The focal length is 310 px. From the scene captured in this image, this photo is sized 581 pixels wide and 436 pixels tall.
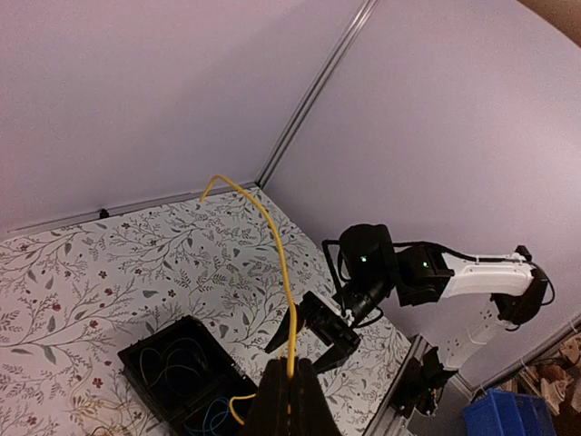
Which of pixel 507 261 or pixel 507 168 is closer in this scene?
pixel 507 261

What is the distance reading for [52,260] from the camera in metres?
0.464

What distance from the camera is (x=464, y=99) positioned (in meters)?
0.670

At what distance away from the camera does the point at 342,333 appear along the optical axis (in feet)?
1.259

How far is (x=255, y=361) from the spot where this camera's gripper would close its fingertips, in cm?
51.5

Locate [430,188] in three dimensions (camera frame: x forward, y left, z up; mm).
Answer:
(770, -385, 68)

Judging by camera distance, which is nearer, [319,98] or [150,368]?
[150,368]

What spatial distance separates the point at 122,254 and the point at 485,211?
86.5 cm

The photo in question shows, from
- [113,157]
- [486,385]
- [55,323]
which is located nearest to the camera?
[55,323]

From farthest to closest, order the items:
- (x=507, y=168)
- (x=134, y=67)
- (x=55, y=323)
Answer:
(x=507, y=168) > (x=134, y=67) > (x=55, y=323)

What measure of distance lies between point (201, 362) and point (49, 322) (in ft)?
0.906

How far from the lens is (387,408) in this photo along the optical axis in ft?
1.944

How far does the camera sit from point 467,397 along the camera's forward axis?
2.383ft

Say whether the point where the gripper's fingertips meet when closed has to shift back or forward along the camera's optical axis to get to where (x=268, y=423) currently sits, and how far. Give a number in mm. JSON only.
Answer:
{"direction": "back", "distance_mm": 34}

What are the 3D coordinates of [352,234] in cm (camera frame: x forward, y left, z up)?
(42.0, -9.0, -2.9)

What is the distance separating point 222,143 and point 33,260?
0.547 meters

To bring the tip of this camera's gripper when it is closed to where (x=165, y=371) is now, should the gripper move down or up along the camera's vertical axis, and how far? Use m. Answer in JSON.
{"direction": "down", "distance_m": 0.208}

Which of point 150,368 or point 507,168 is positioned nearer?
point 150,368

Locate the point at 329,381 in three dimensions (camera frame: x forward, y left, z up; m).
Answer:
(0.591, -0.089, -0.356)

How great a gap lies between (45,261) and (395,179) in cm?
86.0

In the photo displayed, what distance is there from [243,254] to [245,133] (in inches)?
13.20

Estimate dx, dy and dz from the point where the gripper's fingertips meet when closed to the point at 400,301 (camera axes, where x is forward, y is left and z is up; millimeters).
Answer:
(331, -167, -77)

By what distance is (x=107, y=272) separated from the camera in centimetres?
52.0

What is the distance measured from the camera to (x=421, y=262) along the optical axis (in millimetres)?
420

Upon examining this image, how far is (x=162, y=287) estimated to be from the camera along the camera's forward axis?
0.567m

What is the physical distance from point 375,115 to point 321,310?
0.653 metres

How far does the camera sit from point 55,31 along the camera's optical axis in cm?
30.6
